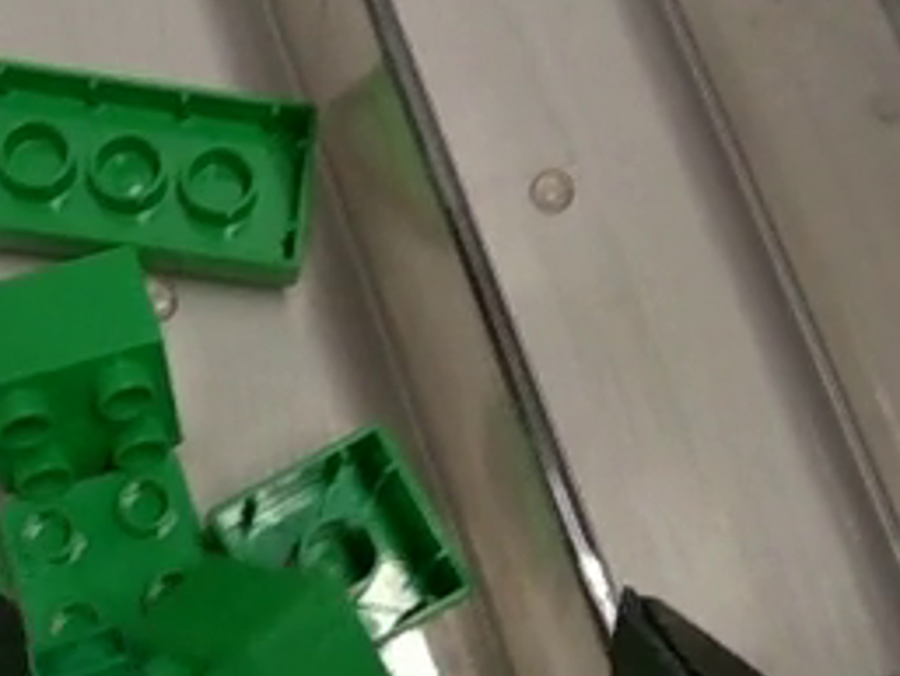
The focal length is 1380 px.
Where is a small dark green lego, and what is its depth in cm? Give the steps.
Pixel: (344, 516)
Endpoints: (290, 466), (387, 640)
Apparent span = √((387 - 290)² + (640 - 466)²) = 199 px
Physical span ≈ 3.2 cm
Depth = focal length × physical span / apparent span = 1380 × 3.2 / 199 = 22.2 cm
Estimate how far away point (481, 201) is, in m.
0.262
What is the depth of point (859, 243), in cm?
24.6
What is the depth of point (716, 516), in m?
0.252
